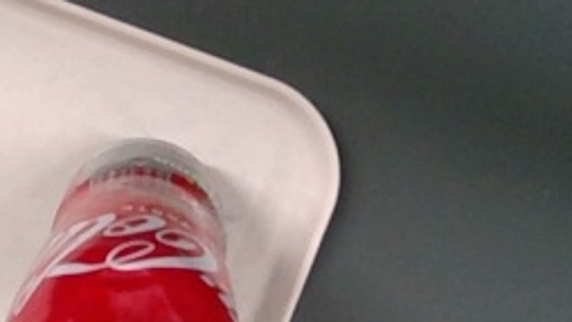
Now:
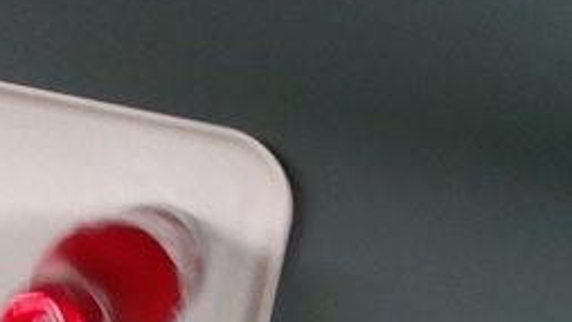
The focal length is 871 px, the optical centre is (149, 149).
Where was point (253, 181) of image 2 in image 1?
[292, 150]
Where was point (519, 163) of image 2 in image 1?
out of view
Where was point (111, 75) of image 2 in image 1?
out of view
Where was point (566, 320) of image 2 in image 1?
out of view
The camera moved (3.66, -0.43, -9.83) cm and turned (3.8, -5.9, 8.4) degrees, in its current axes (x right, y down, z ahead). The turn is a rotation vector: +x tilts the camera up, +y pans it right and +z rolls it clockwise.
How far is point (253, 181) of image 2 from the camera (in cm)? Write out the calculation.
Same point in image 1: (292, 150)
Lens distortion: small
Corrected for the turn = (292, 150) rotated by (-3.8, 5.9, -8.4) degrees = (389, 180)
Parallax in x = 389 - 253 = 136 px
Pixels from centre = 389 - 149 = 240 px
Depth = (focal length × move right - pixels from centre × move ahead) / parallax = (871 × 3.66 - 240 × (-9.83)) / 136 = (3187.86 - (-2359.2)) / 136 = 5547.06 / 136 = 40.8 cm
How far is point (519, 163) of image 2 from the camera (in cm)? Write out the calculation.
Same point in image 1: out of view, so can't triangulate
Estimated depth ≈ 39.5 cm
